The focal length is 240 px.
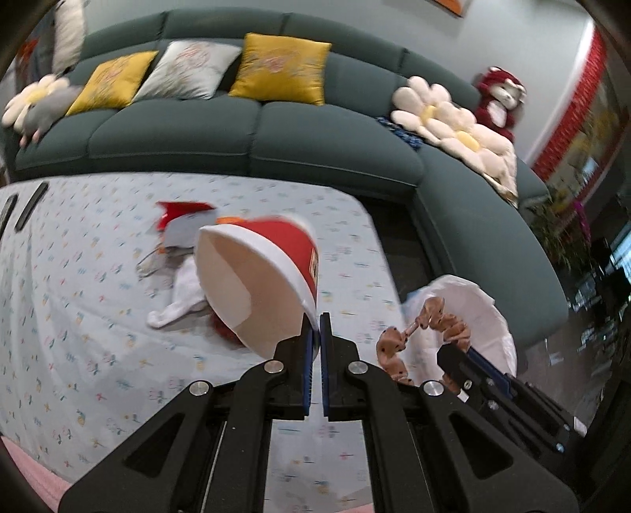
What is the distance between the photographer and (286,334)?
0.137 meters

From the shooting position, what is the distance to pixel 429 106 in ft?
3.696

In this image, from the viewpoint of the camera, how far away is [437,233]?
78.5 cm

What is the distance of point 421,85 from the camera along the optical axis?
1064mm

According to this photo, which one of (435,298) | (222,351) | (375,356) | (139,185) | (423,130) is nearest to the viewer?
(435,298)

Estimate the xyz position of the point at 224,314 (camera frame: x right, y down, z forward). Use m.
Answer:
(-0.058, 0.037, 0.143)

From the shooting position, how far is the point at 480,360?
0.409 ft

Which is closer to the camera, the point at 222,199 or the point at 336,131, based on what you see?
the point at 222,199

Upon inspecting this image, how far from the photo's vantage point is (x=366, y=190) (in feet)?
3.113

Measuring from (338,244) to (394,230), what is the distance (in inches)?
34.89

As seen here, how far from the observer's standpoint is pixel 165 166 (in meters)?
0.706

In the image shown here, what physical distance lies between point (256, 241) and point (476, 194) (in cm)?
105.2

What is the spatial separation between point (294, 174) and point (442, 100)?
110.6cm

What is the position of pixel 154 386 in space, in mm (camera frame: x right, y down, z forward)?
(-181, 145, 197)

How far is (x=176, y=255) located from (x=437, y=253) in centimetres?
82.2

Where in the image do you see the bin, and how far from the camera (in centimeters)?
(489, 316), 39.2 centimeters

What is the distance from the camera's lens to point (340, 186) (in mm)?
925

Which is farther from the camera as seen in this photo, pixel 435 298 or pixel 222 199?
pixel 222 199
